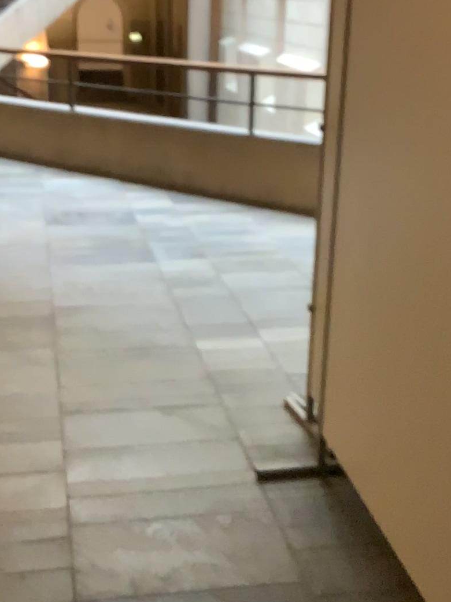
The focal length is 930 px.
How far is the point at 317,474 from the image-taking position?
2.96 m

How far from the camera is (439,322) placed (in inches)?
79.2

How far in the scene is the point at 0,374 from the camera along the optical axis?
11.9 feet

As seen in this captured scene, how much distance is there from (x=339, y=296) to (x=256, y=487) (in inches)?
25.7

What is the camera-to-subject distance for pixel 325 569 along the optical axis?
250 cm

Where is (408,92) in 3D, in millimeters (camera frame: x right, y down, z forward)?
(410, -467, 2128)

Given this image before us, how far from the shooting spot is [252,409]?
11.2 feet

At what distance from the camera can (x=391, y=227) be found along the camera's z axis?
7.44ft

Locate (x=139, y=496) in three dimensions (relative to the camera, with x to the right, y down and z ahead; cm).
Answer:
(-26, 59, 282)

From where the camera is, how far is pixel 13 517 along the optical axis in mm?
2678

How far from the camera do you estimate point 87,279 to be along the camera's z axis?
4814 millimetres

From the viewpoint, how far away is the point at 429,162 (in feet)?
6.63

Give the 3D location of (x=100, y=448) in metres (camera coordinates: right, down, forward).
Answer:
(-0.42, 0.49, 3.10)
